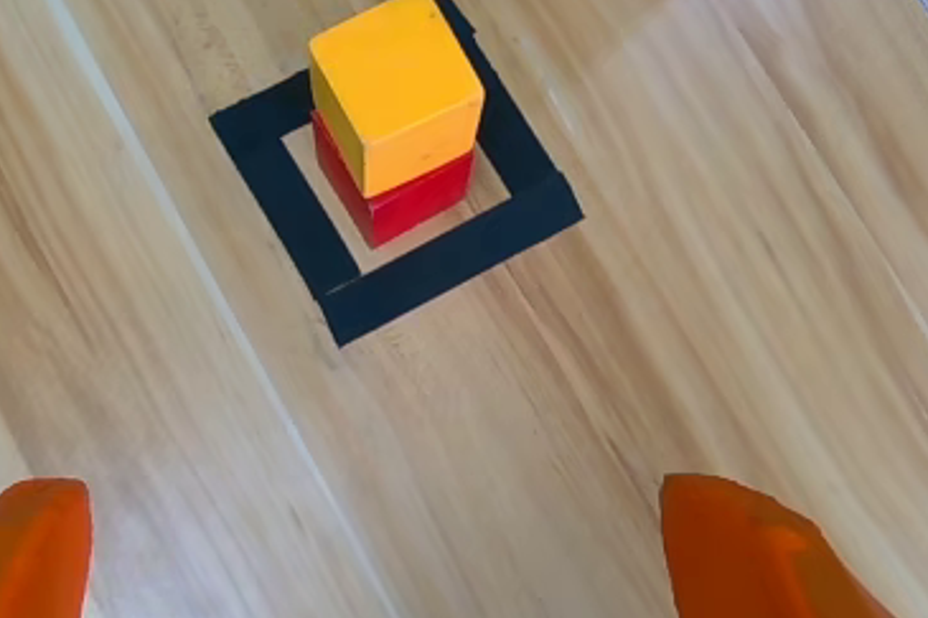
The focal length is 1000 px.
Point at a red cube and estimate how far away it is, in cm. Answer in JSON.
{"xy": [385, 217], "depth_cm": 34.4}
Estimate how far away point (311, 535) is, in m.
0.353
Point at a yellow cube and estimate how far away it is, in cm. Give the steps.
Pixel: (392, 77)
Edge pixels: (358, 15), (433, 165)
Size in pixels = √((433 - 358)² + (165 - 15)²) = 168 px
Physical size ≈ 5.0 cm
Depth = focal length · physical size / size in pixels = 1000 · 5.0 / 168 = 29.8 cm
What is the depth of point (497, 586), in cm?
34.9
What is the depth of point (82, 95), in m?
0.376
